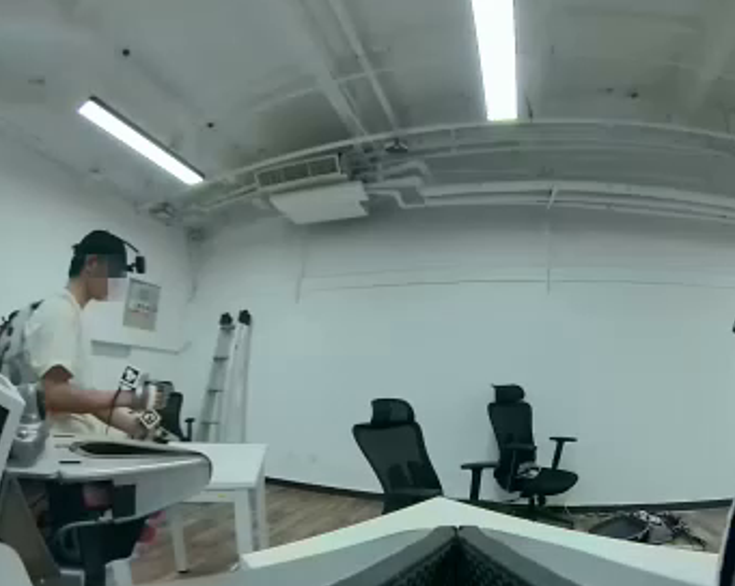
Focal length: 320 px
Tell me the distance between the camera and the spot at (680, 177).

About 2.23 meters

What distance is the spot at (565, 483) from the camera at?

About 1.74 meters

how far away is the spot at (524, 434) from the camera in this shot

About 2.23 meters

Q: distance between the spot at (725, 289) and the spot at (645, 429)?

About 1.64 meters

